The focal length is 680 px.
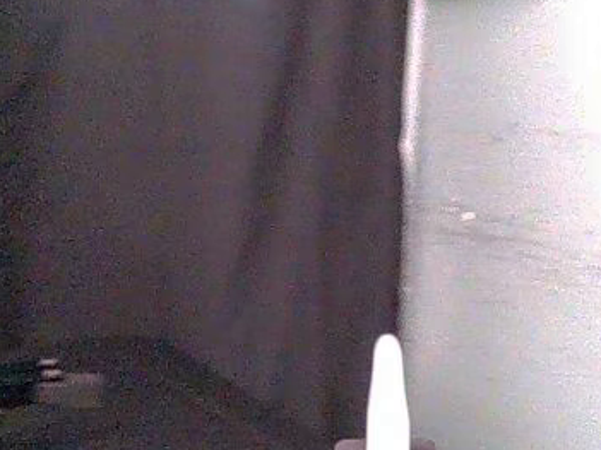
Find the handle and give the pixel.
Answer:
(386, 430)

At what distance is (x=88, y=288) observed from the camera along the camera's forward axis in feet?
2.73

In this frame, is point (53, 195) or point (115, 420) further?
point (53, 195)

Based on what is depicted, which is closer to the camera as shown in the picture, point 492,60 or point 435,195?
point 492,60

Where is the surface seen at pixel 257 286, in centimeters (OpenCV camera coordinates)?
(-5.5, 8.1, 89.7)

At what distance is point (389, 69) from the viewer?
868 mm

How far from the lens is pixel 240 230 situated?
2.884 feet

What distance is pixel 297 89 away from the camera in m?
0.86

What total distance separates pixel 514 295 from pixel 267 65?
0.41m

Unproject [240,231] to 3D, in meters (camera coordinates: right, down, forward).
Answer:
(-0.076, 0.008, 0.880)

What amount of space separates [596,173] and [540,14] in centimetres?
19.4

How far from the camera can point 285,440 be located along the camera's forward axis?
60.2 cm

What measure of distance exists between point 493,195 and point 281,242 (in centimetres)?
27.9

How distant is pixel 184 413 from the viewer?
652mm

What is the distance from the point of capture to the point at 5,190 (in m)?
0.76

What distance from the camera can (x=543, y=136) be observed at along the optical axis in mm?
749

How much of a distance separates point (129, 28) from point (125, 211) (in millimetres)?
216
